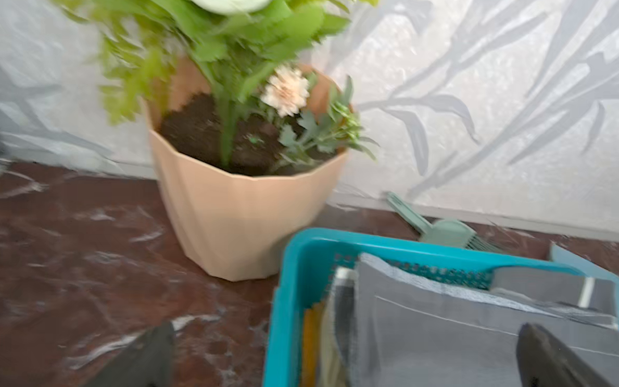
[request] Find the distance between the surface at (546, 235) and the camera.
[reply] 568 mm
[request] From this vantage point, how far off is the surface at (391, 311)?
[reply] 270 mm
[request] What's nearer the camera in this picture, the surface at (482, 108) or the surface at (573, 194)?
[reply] The surface at (482, 108)
